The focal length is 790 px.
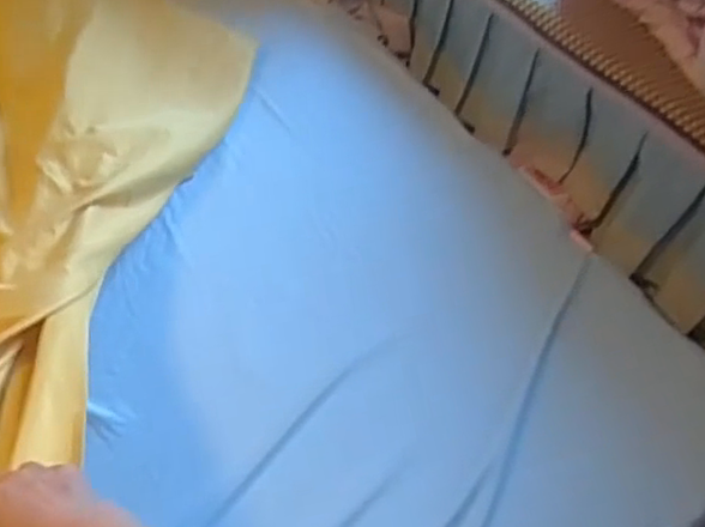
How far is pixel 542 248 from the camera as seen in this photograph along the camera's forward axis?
1216 millimetres

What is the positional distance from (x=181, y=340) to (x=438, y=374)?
0.340m

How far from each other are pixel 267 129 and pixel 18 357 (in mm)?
675

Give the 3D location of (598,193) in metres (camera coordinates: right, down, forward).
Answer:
(0.414, -0.121, 1.377)

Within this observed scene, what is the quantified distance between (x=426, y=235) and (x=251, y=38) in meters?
0.500

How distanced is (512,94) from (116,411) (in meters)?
0.881

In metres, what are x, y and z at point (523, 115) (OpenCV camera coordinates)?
(0.304, -0.266, 1.432)

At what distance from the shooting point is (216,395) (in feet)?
3.299

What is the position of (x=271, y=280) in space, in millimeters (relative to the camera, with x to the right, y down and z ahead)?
(-116, 25, 1127)

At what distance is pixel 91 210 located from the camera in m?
0.981

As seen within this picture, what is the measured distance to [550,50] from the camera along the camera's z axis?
1310 millimetres

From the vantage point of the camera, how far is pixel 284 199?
123.4 cm

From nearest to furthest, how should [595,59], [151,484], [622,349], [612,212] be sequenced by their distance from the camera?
1. [151,484]
2. [622,349]
3. [595,59]
4. [612,212]

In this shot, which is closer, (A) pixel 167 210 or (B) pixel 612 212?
(A) pixel 167 210

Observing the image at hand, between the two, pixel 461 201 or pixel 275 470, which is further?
pixel 461 201

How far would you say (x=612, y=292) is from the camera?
1183 mm

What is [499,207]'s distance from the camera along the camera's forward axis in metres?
1.265

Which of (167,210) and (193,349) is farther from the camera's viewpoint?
(167,210)

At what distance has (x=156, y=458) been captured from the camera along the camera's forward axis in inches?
37.00

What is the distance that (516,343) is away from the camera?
3.564ft

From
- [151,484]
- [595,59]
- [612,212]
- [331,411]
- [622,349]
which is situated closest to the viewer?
[151,484]

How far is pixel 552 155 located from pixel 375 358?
1.914 ft

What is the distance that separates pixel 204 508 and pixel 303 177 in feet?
1.824
